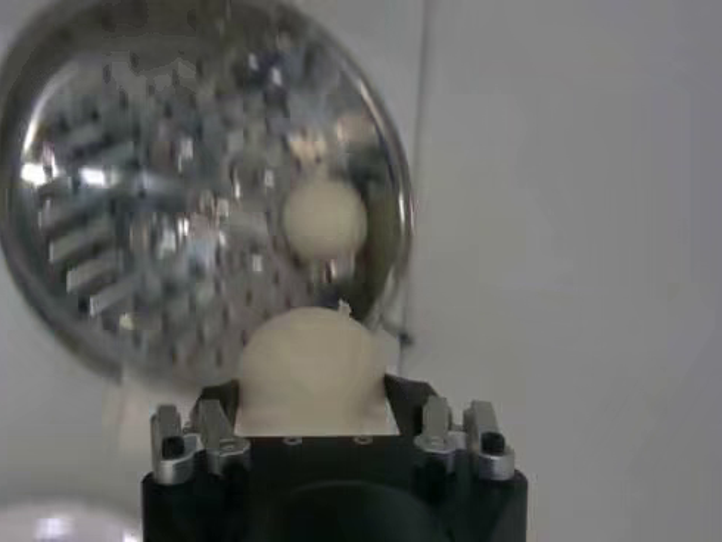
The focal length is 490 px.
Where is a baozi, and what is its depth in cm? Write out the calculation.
Location: (324, 217)
Opposite edges: (324, 177), (324, 261)
Apparent span = 261 - 177 = 84 px
Real span: about 7.2 cm
Depth = focal length * real span / apparent span = 490 * 7.2 / 84 = 42.0 cm
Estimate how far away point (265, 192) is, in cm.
41.3
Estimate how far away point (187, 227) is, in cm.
38.0
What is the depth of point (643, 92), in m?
0.739
